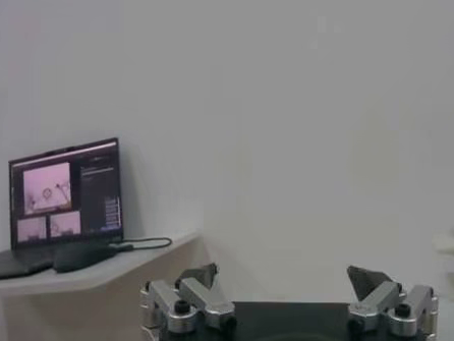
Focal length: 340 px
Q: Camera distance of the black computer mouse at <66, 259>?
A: 571 millimetres.
